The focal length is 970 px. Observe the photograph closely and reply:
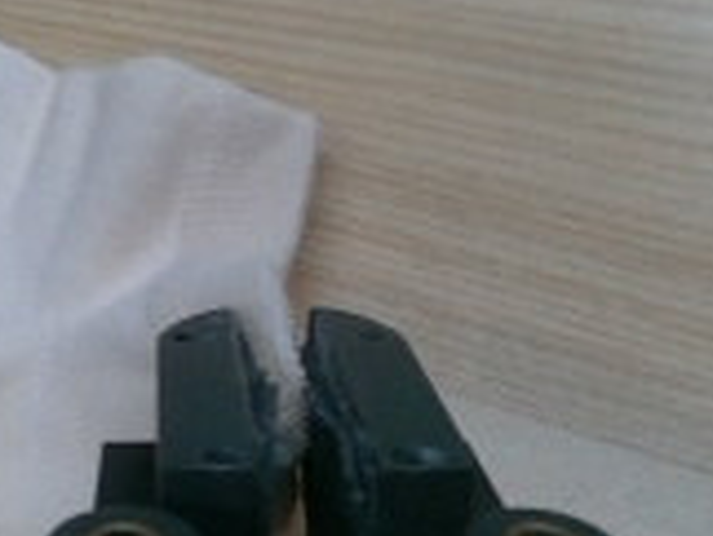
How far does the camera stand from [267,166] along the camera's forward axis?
138 millimetres

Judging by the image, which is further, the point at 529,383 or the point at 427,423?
the point at 529,383

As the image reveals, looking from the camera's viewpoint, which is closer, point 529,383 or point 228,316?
point 228,316

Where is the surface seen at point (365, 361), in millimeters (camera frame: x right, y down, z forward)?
(1, 9, 92)

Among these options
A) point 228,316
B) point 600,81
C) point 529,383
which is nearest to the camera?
point 228,316

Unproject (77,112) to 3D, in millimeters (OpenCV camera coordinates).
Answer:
(-46, -26, 155)

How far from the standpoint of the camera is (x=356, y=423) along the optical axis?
8.3 cm

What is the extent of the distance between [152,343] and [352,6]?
0.239 ft

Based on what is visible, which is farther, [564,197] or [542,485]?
[564,197]

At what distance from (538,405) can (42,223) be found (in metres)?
0.08

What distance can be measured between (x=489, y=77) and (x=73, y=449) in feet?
0.28

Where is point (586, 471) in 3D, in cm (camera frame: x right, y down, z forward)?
(2.8, 2.5, 12.2)

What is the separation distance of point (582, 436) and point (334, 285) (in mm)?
39

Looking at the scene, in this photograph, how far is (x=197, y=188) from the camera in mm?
138

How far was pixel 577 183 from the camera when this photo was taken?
0.14 metres

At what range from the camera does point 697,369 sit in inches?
5.05

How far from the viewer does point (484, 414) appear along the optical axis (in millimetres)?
127

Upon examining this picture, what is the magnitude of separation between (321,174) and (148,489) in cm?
7.4

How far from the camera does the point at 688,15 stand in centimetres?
15.7

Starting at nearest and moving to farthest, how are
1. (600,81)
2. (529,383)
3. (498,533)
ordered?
(498,533)
(529,383)
(600,81)

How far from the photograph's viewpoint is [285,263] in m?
0.13

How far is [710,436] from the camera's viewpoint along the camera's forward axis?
12.4 centimetres

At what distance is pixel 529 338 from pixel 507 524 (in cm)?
6.0
